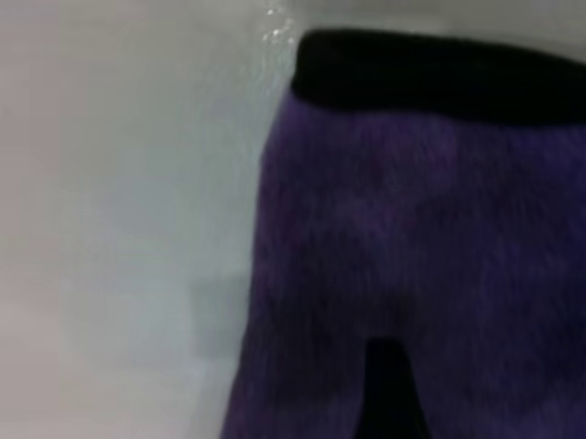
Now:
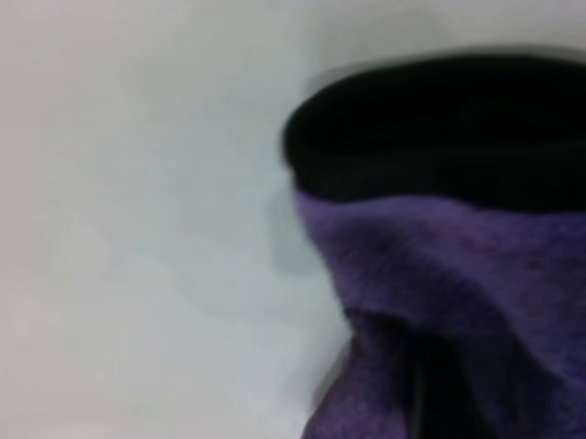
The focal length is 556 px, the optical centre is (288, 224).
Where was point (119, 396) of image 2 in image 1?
[103, 386]
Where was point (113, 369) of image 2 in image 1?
[111, 347]
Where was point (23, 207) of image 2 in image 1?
[82, 120]
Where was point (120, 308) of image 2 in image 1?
[153, 262]
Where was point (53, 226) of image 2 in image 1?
[110, 148]
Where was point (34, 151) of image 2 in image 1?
[126, 53]
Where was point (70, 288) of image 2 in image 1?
[99, 231]
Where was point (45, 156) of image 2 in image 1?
[136, 61]
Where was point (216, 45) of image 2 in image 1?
out of view
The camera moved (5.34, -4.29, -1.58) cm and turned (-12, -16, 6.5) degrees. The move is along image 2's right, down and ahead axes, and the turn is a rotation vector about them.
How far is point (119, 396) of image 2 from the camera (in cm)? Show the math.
Match in image 1: (103, 386)
Lens distortion: small
Without the rotation = (103, 386) rotated by (12, 16, -6.5) degrees = (280, 270)
Parallax in x = 280 - 119 = 161 px
Pixels from centre = 280 - 288 = -8 px
Depth = (focal length * move right - pixels from centre * move ahead) / parallax = (556 * 5.34 - (-8) * (-1.58)) / 161 = (2969.04 - 12.64) / 161 = 2956.4 / 161 = 18.4 cm
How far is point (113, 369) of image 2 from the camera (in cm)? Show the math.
Match in image 1: (111, 347)
Lens distortion: small
Without the rotation = (111, 347) rotated by (12, 16, -6.5) degrees = (282, 235)
Parallax in x = 282 - 113 = 169 px
Pixels from centre = 282 - 288 = -6 px
Depth = (focal length * move right - pixels from centre * move ahead) / parallax = (556 * 5.34 - (-6) * (-1.58)) / 169 = (2969.04 - 9.48) / 169 = 2959.56 / 169 = 17.5 cm
